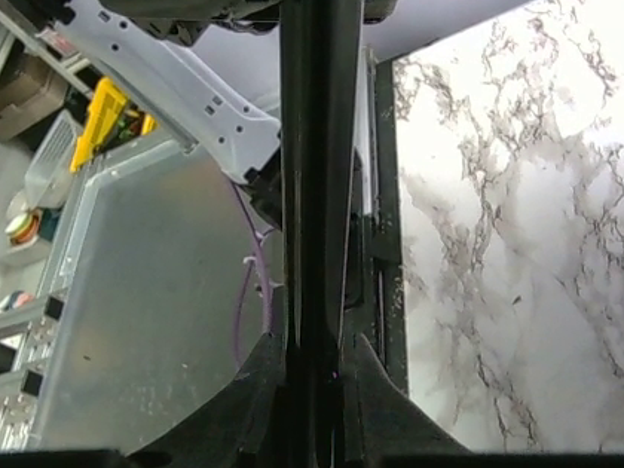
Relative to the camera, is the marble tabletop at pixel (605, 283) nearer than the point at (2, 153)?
yes
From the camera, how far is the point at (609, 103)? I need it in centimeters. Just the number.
54.9
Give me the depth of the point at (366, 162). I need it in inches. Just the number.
26.7
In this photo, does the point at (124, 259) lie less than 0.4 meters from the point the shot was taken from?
no
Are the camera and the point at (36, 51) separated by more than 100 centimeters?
yes
